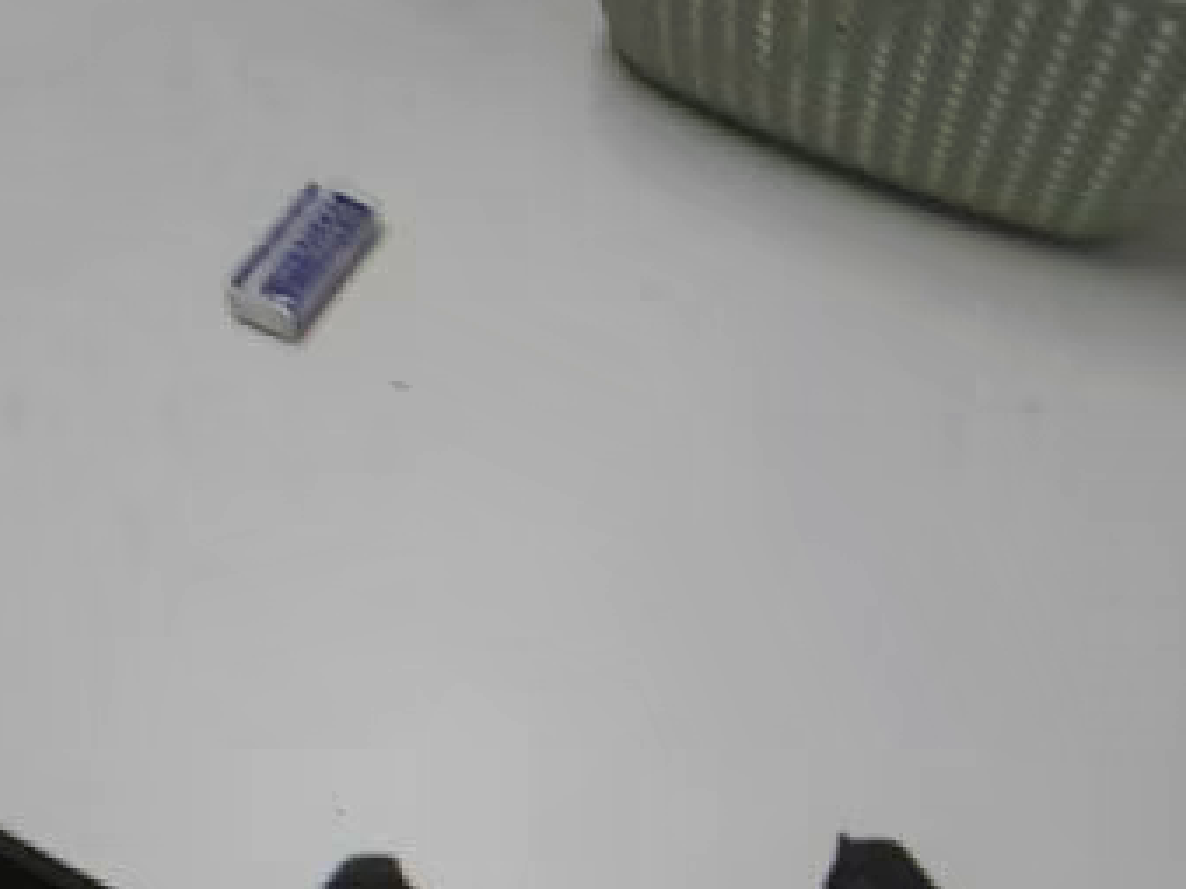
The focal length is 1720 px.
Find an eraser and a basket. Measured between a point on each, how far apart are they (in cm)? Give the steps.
Eraser: at (306, 253), depth ~ 45.2 cm
Basket: at (956, 12), depth ~ 42.0 cm
Difference across the image ~ 17.3 cm
Depth difference = 45.2 - 42.0 = 3.2 cm
Straight-line distance = sqrt(difference across the image**2 + depth difference**2) = sqrt(17.3**2 + 3.2**2) = 17.6 cm
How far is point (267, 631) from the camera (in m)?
0.400
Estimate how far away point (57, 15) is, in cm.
50.4
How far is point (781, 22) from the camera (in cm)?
44.9
